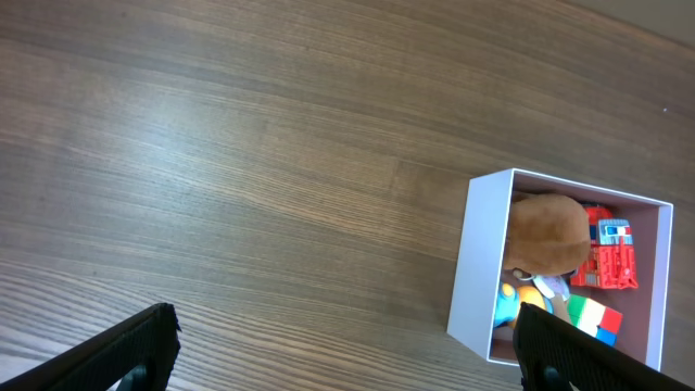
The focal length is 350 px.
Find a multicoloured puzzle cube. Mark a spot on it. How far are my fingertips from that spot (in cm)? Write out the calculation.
Where the fingertips would meet: at (345, 321), depth ≈ 9.5 cm
Multicoloured puzzle cube: at (597, 319), depth ≈ 39.0 cm
Ahead = object depth - fingertip depth = 39.0 - 9.5 = 29.5 cm
Right of the fingertips ≈ 27.9 cm
Down from the fingertips ≈ 10.4 cm
Distance = √(ahead² + right² + down²) = √(29.5² + 27.9² + 10.4²) = 41.9 cm
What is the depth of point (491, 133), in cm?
45.2
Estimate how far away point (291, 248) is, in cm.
40.7
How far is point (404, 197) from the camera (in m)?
0.429
